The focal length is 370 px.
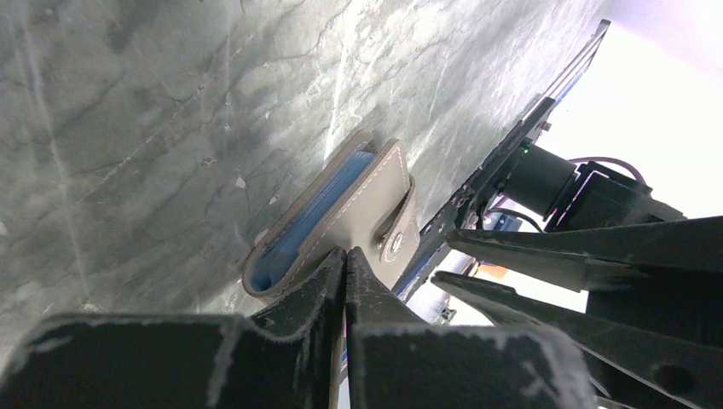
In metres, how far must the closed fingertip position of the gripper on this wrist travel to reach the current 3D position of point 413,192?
0.045

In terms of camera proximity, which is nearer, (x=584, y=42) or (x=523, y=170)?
(x=523, y=170)

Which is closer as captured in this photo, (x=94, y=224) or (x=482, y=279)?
(x=94, y=224)

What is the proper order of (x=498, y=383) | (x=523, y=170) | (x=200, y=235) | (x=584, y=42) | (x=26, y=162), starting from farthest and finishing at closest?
(x=584, y=42) → (x=523, y=170) → (x=200, y=235) → (x=26, y=162) → (x=498, y=383)

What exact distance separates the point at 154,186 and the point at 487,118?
0.245 meters

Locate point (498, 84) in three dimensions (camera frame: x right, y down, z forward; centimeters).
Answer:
(9.5, -8.4, 25.3)

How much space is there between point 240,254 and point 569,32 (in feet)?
1.211

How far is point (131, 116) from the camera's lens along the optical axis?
73mm

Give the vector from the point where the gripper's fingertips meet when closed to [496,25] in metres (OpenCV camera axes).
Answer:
(0.079, -0.114, 0.046)

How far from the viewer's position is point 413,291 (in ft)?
1.200

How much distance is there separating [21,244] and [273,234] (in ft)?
0.232

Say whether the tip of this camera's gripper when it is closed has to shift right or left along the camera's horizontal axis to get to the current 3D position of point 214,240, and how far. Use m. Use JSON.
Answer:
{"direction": "left", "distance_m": 0.038}

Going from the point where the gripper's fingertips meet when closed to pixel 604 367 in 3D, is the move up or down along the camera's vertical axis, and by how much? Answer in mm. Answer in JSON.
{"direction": "down", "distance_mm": 43}

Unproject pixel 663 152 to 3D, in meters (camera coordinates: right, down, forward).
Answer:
(0.470, -0.085, 0.563)

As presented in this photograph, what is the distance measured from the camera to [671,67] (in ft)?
1.621

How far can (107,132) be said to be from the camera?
0.070m

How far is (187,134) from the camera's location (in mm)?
84

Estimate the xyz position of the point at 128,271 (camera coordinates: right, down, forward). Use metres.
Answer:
(-0.058, 0.016, 0.091)

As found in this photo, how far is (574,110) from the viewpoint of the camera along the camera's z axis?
61.9 centimetres

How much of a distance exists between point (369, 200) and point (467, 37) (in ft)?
0.316

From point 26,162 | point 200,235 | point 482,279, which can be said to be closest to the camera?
point 26,162

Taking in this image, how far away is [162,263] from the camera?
99 mm

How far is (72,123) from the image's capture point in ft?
0.213

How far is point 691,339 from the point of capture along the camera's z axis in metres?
0.122

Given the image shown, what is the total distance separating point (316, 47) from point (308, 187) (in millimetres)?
50

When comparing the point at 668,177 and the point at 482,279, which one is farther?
the point at 668,177

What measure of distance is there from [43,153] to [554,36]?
0.354m
